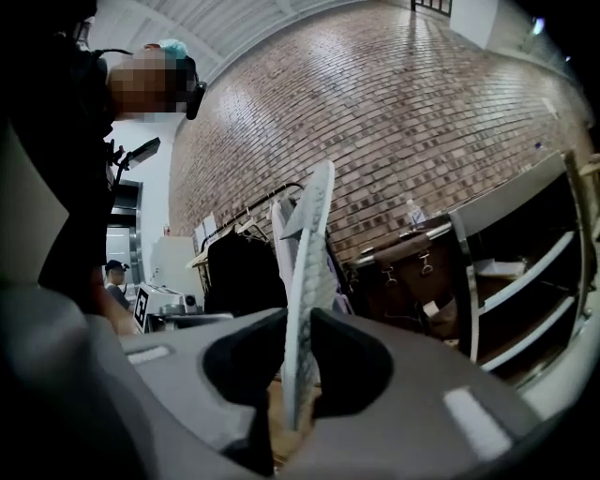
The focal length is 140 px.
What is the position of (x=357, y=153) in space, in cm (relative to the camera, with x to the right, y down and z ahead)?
(35.3, -54.5, 78.1)

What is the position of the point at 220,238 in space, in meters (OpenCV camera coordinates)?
(-0.459, -0.006, 0.741)

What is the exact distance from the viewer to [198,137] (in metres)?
1.702

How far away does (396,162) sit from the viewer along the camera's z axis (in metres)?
0.689

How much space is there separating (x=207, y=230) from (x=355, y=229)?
151.1cm

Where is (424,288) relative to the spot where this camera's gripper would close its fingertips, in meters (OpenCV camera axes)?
(0.351, 0.084, 0.207)

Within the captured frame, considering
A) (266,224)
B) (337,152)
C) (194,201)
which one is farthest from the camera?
(194,201)

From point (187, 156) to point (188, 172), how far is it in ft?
1.416

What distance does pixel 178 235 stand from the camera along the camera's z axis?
1.827 meters

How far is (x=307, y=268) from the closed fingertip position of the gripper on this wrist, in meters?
0.033

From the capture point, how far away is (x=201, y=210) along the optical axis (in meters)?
1.503

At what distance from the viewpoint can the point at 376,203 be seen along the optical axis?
0.747 m

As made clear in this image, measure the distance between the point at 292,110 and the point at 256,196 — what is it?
83.4cm

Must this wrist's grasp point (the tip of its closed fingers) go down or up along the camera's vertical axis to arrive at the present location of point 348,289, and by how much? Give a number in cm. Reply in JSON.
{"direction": "down", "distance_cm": 16.7}

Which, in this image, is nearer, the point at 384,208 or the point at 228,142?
the point at 384,208

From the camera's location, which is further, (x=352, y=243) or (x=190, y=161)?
(x=190, y=161)

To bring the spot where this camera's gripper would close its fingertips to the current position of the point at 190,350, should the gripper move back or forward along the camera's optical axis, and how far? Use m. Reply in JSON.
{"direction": "back", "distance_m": 0.068}

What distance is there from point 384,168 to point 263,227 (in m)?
0.919

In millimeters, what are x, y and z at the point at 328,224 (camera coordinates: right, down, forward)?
(168, -94, 870)

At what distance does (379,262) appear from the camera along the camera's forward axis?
0.351 m

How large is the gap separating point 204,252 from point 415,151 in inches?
57.42

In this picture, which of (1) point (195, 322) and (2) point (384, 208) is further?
(2) point (384, 208)

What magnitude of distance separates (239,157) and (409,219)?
4.939 ft

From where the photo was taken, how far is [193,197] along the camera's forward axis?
1.609m

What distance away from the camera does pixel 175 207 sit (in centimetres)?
191.4

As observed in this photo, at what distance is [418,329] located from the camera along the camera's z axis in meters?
0.288

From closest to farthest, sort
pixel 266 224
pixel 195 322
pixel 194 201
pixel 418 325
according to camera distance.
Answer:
pixel 195 322 < pixel 418 325 < pixel 266 224 < pixel 194 201
